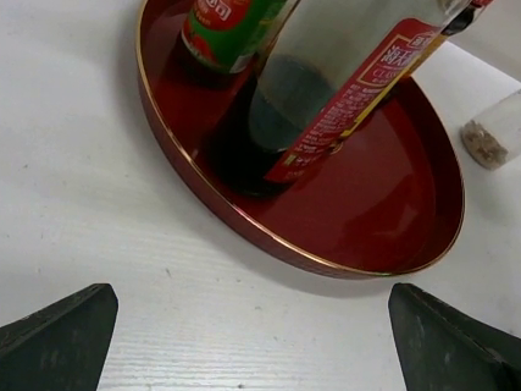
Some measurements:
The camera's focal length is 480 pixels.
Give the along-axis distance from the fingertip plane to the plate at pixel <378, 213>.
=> around 17.7 centimetres
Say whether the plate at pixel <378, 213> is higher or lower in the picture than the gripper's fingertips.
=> higher
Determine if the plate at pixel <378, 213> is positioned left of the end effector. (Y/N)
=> N
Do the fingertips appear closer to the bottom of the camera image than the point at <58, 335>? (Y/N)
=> N
